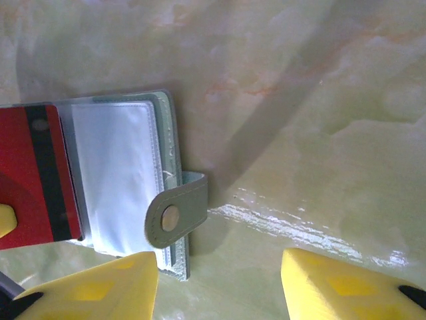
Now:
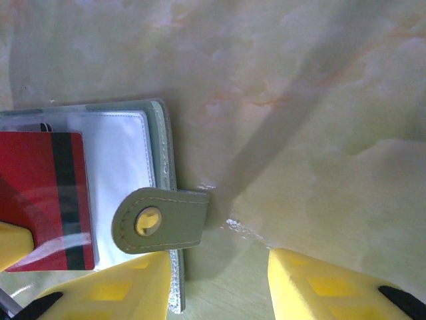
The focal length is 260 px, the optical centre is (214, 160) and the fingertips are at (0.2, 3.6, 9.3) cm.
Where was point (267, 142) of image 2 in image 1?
[259, 125]
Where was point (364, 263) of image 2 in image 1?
[342, 225]
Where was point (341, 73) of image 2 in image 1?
[320, 65]
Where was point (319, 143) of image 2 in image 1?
[303, 125]
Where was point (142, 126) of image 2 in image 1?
[148, 114]
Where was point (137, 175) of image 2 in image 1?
[142, 158]
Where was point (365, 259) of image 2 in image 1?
[343, 222]
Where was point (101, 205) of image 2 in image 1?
[104, 188]
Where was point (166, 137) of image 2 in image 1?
[172, 123]
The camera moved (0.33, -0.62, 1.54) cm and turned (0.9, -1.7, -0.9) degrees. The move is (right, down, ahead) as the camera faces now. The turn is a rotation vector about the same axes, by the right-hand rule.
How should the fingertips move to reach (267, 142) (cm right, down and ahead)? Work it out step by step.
Same point in image 1: (259, 125)
Lens distortion: small
Corrected for the turn = (259, 125) rotated by (-0.9, 1.7, 0.9) degrees = (267, 130)
Shift in y = 130 − 142 = -12 px
Pixels from centre = 130 − 160 = -30 px
Depth = (focal length × move down − pixels from centre × move ahead) ÷ shift = (260 × (-0.62) − (-30) × 1.54) ÷ (-12) = (-161.2 − (-46.2)) ÷ (-12) = -115 ÷ (-12) = 9.6 cm
Right of the camera = (x − centre x) × depth ÷ focal length = (267 − 214) × 9.6 ÷ 260 = 2.0 cm
Down from the camera = (y − centre y) × depth ÷ focal length = (142 − 160) × 9.6 ÷ 260 = -0.7 cm
Offset = (right, down, depth) − fingertips = (2.0, -0.7, 9.6) − (0.2, 3.6, 9.3) = (1.8, -4.3, 0.3) cm
Would closing now pinch that exact spot? no
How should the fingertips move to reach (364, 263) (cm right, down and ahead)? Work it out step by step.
Same point in image 1: (342, 225)
Lens distortion: small
Corrected for the turn = (342, 225) rotated by (-0.9, 1.7, 0.9) degrees = (351, 232)
Shift in y = 232 − 263 = -31 px
Pixels from centre = 232 − 160 = 72 px
Depth = (focal length × move down − pixels from centre × move ahead) ÷ shift = (260 × (-0.62) − 72 × 1.54) ÷ (-31) = (-161.2 − 110.88) ÷ (-31) = -272.08 ÷ (-31) = 8.8 cm
Right of the camera = (x − centre x) × depth ÷ focal length = (364 − 214) × 8.8 ÷ 260 = 5.1 cm
Down from the camera = (y − centre y) × depth ÷ focal length = (263 − 160) × 8.8 ÷ 260 = 3.5 cm
Offset = (right, down, depth) − fingertips = (5.1, 3.5, 8.8) − (0.2, 3.6, 9.3) = (4.9, -0.1, -0.5) cm
Would closing now pinch that exact spot? maybe
